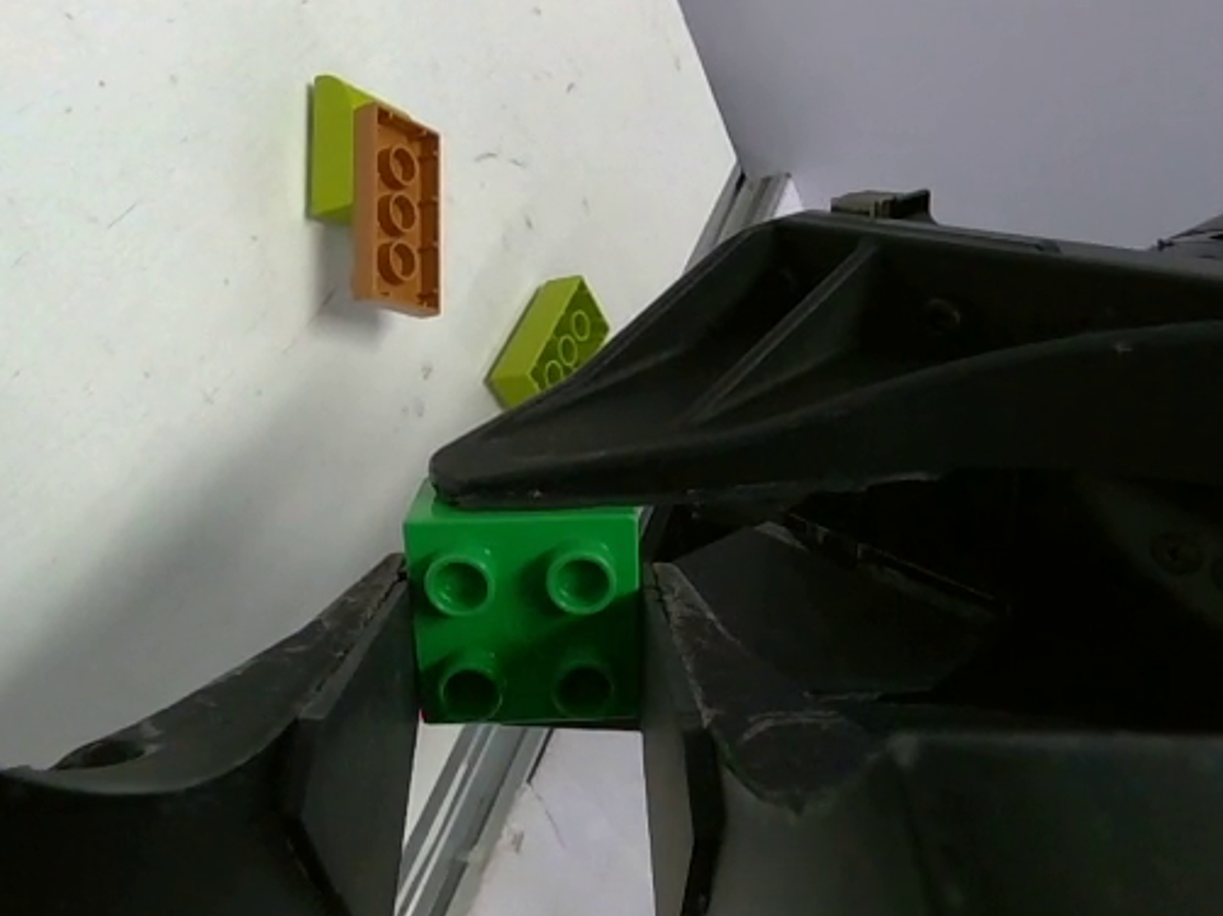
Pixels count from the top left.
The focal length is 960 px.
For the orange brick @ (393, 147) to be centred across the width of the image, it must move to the right.
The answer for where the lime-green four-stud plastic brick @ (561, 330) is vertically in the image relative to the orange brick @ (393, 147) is down.
